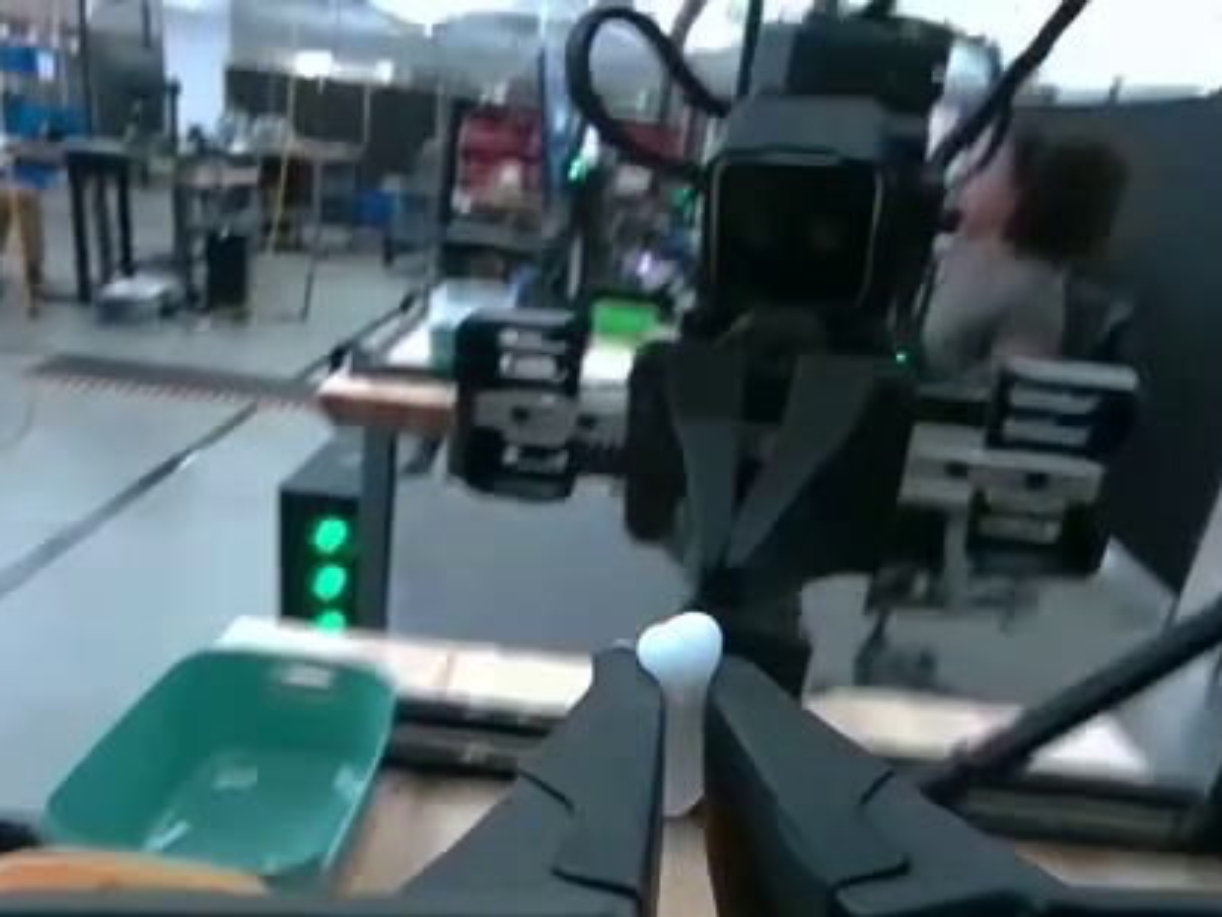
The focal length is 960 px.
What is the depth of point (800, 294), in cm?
26.7
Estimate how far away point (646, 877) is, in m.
0.061
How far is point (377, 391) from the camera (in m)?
1.640
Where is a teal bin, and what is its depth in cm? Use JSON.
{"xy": [223, 782], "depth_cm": 61.7}
